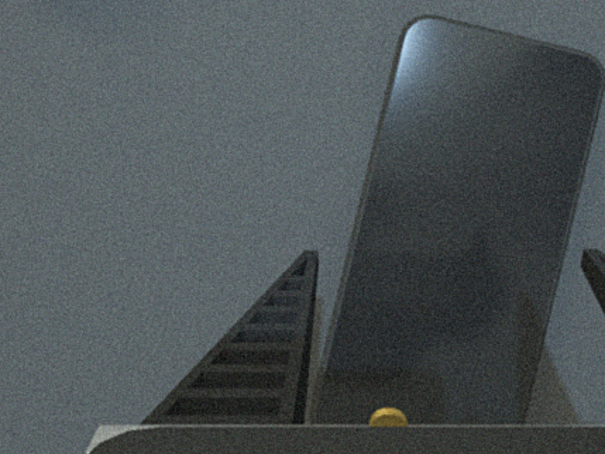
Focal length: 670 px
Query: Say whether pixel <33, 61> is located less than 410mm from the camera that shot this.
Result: Yes
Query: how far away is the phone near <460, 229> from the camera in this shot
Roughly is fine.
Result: In camera coordinates, the phone near <460, 229> has a depth of 211mm.
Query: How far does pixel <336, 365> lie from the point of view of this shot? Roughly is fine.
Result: Seen from the camera, pixel <336, 365> lies at a depth of 216mm.
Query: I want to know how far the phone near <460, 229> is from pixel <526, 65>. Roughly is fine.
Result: Measured in 3D, the distance from the phone near <460, 229> to pixel <526, 65> is 57mm.
